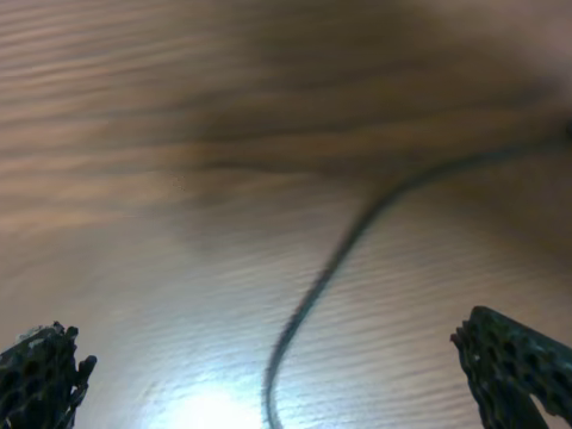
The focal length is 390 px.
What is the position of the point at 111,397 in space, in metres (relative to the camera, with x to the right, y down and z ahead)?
(-0.091, 0.095, 0.194)

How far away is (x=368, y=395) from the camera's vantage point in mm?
200

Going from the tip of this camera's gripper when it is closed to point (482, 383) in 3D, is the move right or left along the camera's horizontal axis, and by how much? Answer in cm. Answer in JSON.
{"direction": "right", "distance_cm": 4.7}

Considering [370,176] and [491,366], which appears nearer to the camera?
[491,366]

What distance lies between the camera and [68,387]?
91 millimetres

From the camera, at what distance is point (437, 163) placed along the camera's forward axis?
21.2cm

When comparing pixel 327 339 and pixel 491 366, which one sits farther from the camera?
pixel 327 339

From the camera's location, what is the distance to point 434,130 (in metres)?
0.214

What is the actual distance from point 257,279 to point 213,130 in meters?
0.084

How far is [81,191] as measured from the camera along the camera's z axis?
0.202m

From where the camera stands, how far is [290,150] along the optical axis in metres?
0.209

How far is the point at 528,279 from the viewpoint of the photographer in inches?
8.21

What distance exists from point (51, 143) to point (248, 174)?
111 millimetres

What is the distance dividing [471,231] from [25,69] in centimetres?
26.0

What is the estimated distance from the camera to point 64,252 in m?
0.199

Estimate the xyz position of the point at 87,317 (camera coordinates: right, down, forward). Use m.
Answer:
(-0.105, 0.055, 0.197)

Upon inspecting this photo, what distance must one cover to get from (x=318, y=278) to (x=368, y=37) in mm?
135

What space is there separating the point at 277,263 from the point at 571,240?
0.505ft

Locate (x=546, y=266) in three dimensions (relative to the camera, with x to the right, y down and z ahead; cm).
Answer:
(13.4, 2.7, 21.0)

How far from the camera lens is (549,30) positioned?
0.221 m

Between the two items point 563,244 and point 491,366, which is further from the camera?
point 563,244

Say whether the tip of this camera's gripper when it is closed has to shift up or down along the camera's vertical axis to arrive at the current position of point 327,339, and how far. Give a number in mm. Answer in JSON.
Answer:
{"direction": "down", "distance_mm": 30}

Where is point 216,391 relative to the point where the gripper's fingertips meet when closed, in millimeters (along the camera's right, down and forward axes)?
(-29, 57, 102)

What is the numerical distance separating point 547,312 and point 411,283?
0.232ft

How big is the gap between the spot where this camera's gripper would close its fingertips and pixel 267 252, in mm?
110
